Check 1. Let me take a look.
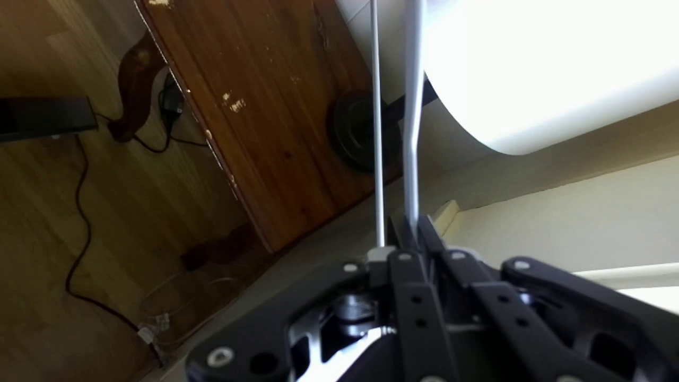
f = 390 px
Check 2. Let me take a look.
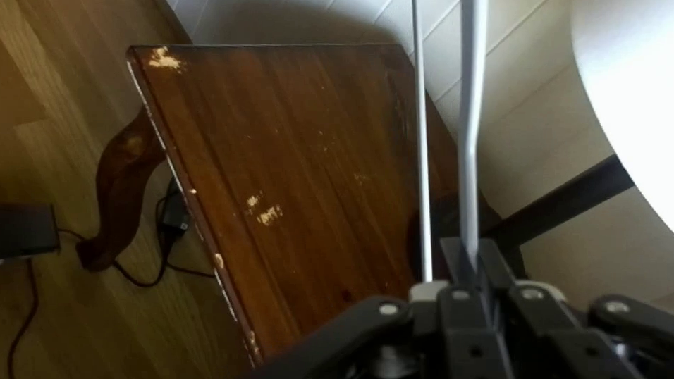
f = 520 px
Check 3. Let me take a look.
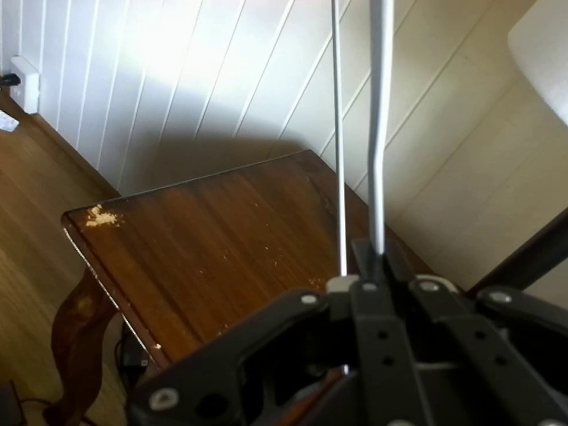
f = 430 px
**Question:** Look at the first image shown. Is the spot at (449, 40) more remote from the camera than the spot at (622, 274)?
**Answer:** Yes.

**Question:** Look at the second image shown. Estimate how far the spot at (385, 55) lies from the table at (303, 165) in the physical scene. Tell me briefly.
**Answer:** About 0.244 metres apart.

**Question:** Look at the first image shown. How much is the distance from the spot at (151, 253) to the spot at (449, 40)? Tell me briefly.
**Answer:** Roughly 0.851 metres in a straight line.

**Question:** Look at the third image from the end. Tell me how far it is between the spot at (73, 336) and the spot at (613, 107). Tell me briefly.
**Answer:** The distance is about 1.022 metres.

